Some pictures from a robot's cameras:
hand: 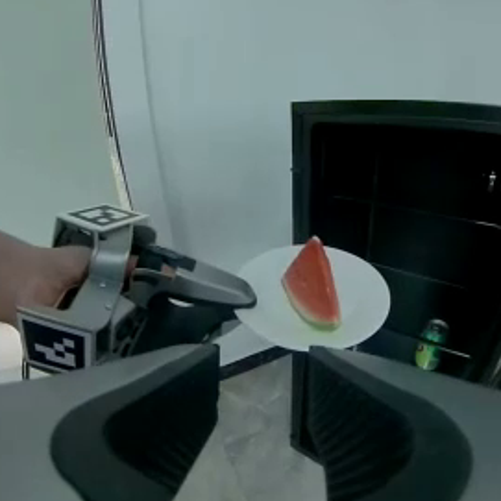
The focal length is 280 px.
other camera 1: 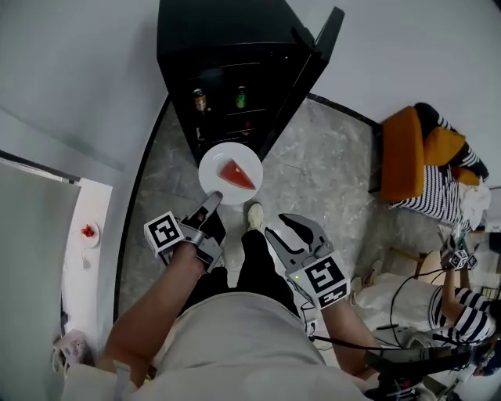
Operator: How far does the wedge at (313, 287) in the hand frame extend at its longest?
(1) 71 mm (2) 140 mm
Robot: (1)
